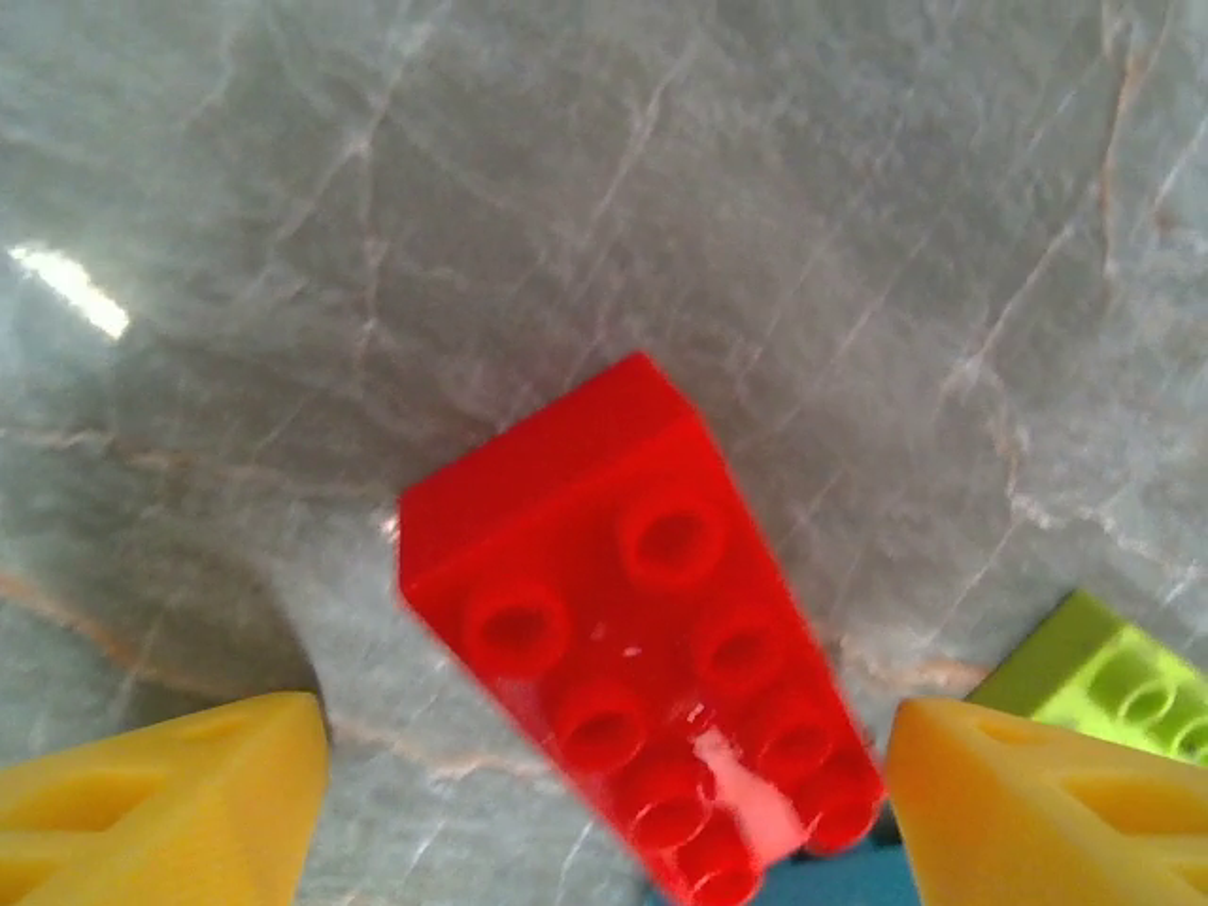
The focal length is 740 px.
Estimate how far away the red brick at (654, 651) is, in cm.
7.6
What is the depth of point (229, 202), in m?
0.07
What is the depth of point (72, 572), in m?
0.08
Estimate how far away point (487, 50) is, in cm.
6.5
